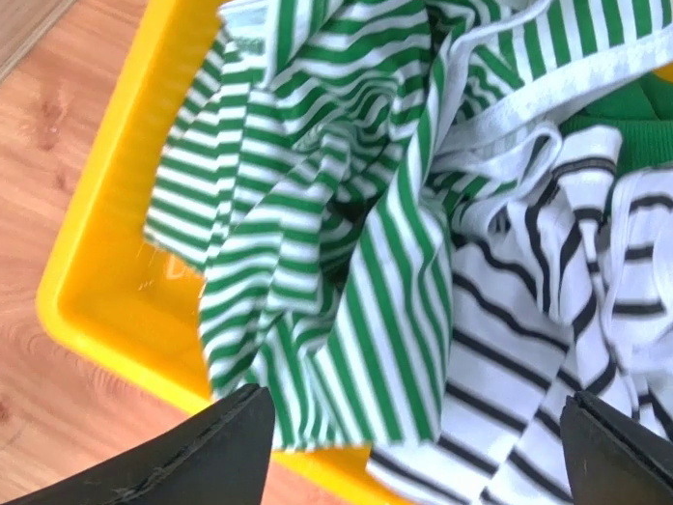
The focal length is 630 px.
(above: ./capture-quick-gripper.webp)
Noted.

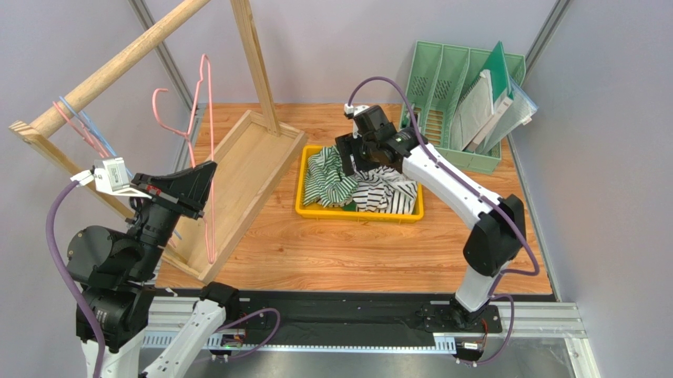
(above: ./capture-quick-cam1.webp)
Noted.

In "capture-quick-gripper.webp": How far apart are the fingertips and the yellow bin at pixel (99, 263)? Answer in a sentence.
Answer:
The gap is 8.2 inches.
